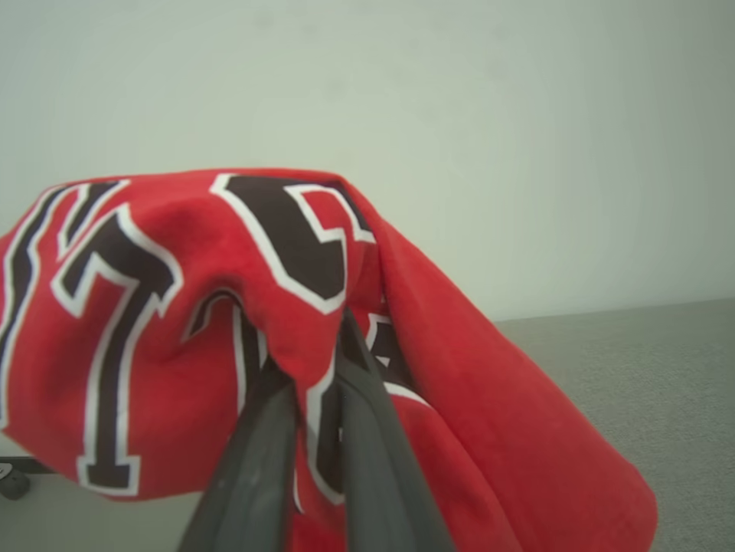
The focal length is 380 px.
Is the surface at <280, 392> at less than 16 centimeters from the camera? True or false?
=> true
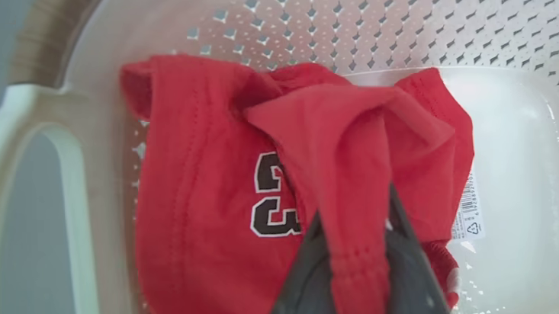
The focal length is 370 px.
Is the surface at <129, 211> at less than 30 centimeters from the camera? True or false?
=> true
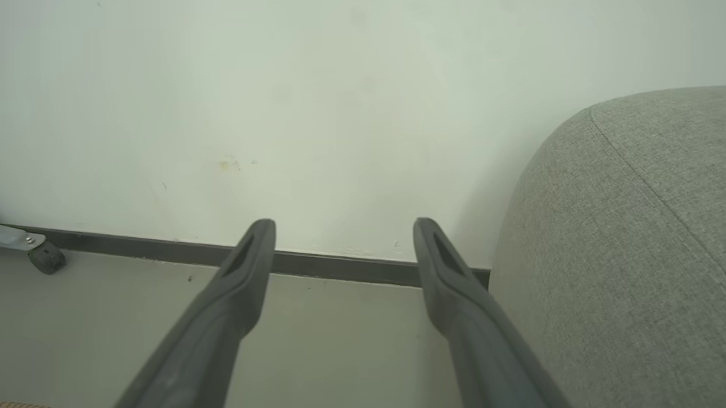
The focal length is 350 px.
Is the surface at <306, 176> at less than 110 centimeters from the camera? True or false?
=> true
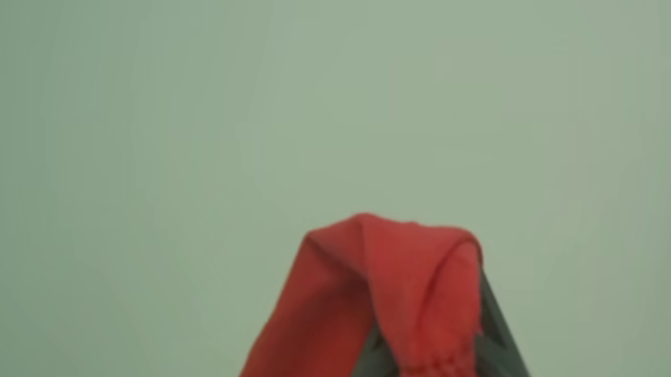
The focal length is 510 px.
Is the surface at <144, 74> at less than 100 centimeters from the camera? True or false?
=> true
